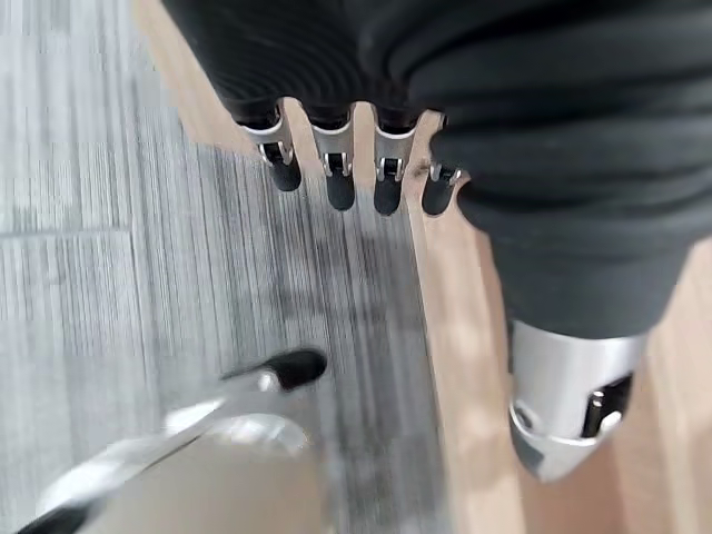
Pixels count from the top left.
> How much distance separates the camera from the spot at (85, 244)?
57.6 centimetres, roughly.
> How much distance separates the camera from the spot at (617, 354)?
6.4 centimetres, roughly.
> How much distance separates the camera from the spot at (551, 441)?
7.9 centimetres, roughly.
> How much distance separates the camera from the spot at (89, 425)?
55.6 centimetres, roughly.
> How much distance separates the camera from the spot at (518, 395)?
8.1 centimetres, roughly.
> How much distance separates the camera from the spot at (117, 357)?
57.5 centimetres, roughly.
